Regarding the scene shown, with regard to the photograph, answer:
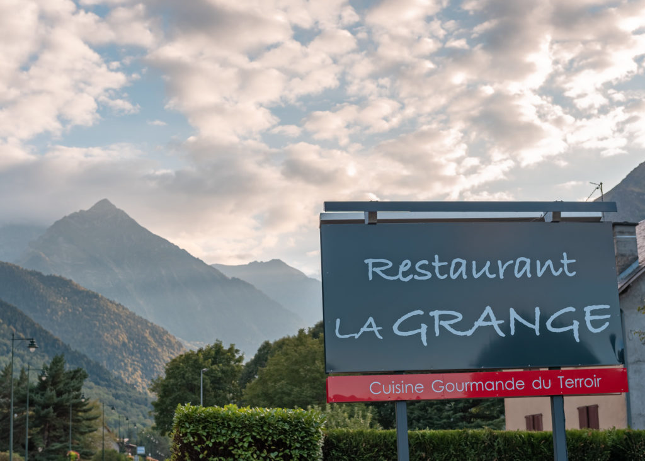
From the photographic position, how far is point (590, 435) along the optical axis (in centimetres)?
1499

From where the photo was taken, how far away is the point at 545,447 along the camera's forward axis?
48.4 ft

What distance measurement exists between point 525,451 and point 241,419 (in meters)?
6.45

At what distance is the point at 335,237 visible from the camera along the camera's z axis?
13.0 metres

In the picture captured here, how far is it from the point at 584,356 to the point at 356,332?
456 centimetres

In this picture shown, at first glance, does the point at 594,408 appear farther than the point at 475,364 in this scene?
Yes

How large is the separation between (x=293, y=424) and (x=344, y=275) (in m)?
3.12

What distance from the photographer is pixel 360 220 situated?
13281 millimetres

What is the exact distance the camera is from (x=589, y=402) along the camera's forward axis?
2722 cm

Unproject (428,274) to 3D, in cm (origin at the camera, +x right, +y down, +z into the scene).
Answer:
(208, 86, 1316)

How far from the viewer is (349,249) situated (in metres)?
13.1

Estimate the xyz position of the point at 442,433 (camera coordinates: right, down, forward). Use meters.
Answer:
(2.75, 4.66, 15.33)

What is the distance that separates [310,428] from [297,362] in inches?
2327

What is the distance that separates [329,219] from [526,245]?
404cm

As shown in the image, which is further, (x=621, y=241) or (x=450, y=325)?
(x=621, y=241)

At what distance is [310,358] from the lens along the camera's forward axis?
69812 mm

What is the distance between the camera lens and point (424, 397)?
12.7m

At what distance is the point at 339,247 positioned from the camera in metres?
13.0

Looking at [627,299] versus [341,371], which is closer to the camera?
[341,371]

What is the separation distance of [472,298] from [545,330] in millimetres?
1590

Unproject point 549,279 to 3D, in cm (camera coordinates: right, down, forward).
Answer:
(455, 99, 1339)
